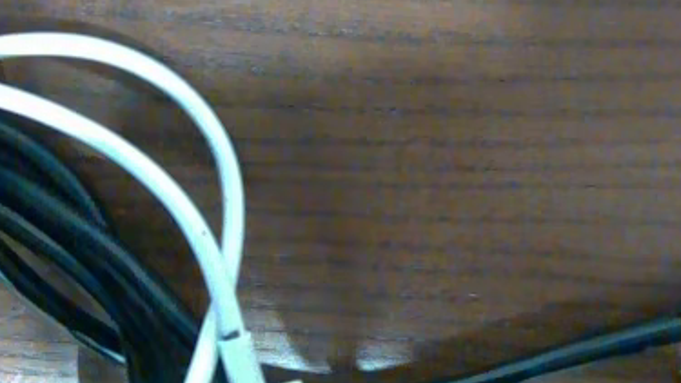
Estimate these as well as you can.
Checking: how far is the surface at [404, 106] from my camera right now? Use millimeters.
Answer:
It's roughly 89 mm from the lens.
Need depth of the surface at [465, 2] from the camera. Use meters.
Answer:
0.086 m or so.
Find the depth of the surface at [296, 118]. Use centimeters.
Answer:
Roughly 9.0 cm from the viewpoint.
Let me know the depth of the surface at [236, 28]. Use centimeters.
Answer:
Roughly 8.9 cm from the viewpoint.
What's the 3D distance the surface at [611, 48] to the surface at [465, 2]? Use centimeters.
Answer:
~2.2 cm
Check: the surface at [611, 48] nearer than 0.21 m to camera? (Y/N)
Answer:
Y
